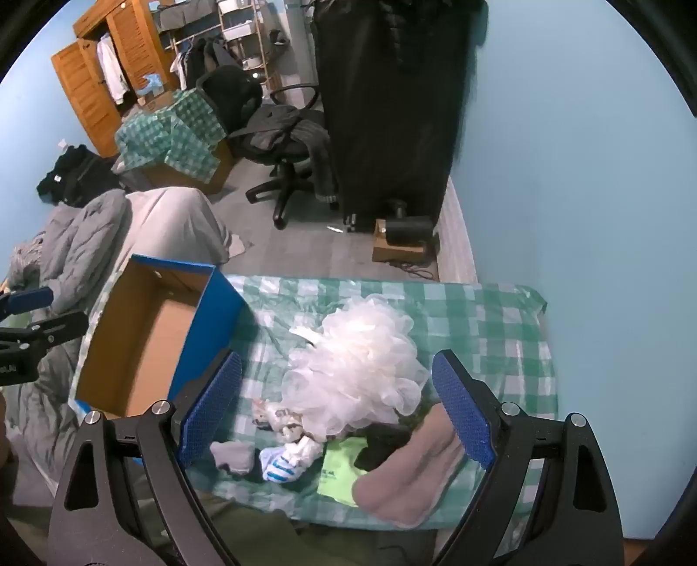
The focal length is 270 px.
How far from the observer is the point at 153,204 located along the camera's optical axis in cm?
104.5

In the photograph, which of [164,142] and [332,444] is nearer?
[332,444]

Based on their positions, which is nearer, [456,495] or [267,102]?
[456,495]

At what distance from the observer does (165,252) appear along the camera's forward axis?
96.7 cm

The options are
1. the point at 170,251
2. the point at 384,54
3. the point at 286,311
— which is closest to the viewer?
the point at 286,311

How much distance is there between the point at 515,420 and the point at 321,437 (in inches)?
10.89

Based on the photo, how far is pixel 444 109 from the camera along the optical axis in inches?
28.70

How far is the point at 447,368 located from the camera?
0.321 feet

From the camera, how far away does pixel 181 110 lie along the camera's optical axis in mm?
1191

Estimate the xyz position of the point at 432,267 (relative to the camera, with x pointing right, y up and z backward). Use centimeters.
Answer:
(45.7, 7.1, -123.1)

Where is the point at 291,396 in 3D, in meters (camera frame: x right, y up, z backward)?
(-0.052, -0.131, -0.286)

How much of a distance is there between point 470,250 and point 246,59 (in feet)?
6.820

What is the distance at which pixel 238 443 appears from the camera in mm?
302

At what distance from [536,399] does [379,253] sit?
39.29 inches

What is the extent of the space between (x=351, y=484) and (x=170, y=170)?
1.968 m

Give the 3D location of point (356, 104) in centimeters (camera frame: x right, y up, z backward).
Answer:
(6.6, 60.0, -76.5)

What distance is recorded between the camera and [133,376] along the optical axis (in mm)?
385

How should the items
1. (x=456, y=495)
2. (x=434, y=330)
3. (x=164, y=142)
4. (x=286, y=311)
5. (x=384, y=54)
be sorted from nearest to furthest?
1. (x=456, y=495)
2. (x=434, y=330)
3. (x=286, y=311)
4. (x=384, y=54)
5. (x=164, y=142)

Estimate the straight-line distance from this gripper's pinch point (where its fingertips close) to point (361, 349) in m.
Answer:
0.150

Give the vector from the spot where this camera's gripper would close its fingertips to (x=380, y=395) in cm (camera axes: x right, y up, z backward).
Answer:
(4.4, -7.9, -12.7)

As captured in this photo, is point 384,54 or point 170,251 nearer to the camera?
point 384,54

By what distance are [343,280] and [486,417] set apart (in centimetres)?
38.4

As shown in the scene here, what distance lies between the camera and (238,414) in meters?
0.348

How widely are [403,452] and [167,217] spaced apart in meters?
1.212

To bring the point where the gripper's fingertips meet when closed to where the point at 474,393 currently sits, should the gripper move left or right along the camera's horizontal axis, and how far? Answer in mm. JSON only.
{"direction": "right", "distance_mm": 46}

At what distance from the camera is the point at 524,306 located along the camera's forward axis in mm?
378

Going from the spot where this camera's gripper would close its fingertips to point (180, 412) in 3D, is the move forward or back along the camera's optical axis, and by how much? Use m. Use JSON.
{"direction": "back", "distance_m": 0.063}
